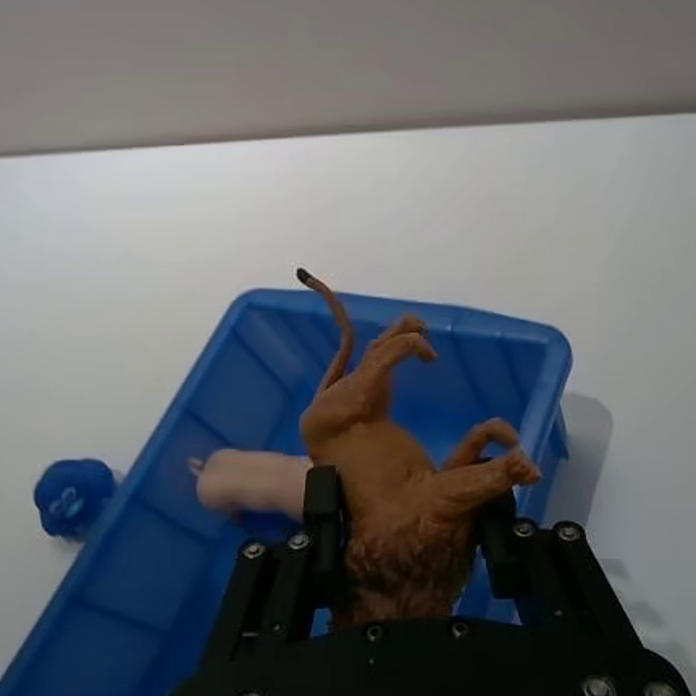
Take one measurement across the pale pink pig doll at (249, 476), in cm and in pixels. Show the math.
Physical span ≈ 2.8 cm
Edges: (247, 511), (251, 450)
Span in the image = sqrt((251 - 247)^2 + (511 - 450)^2) = 61 px
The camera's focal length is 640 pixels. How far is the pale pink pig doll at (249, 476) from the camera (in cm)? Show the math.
Depth = focal length * physical span / span in the image = 640 * 2.8 / 61 = 29.4 cm
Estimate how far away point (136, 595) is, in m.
0.29
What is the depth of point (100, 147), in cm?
65.7
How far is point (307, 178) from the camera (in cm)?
50.0
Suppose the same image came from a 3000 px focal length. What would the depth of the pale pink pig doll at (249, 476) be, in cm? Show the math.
Depth = focal length * physical span / span in the image = 3000 * 2.8 / 61 = 137.7 cm
